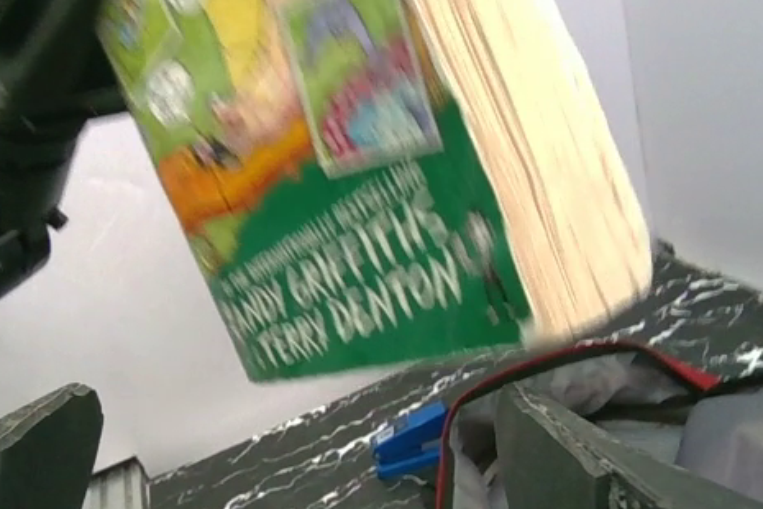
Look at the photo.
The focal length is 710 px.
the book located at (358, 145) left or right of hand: right
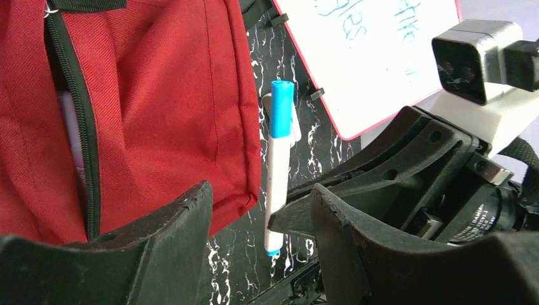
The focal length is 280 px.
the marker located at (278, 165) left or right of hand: right
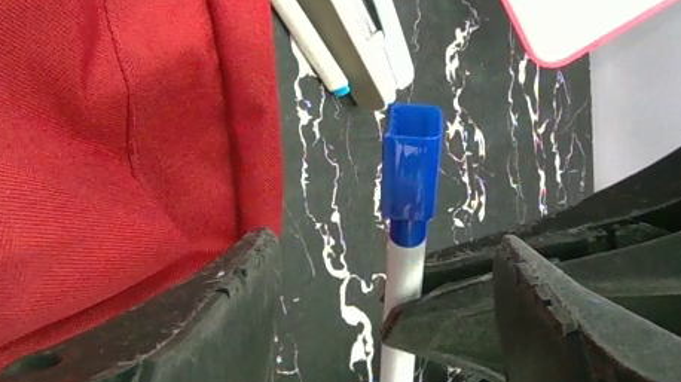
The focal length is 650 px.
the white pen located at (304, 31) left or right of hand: left
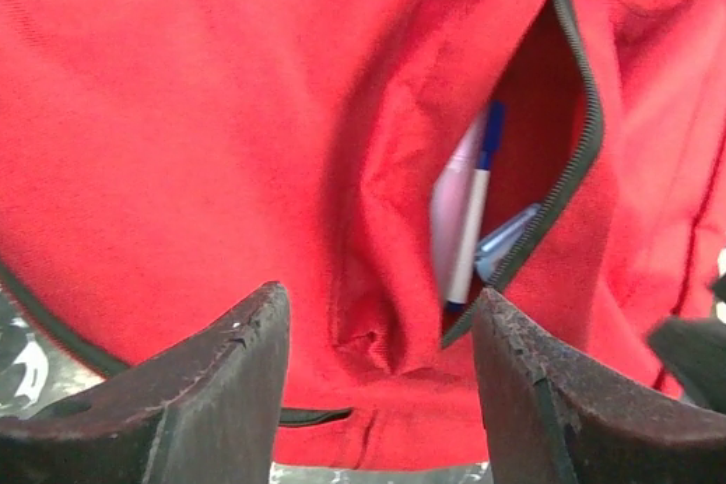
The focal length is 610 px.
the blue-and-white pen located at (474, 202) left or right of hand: right
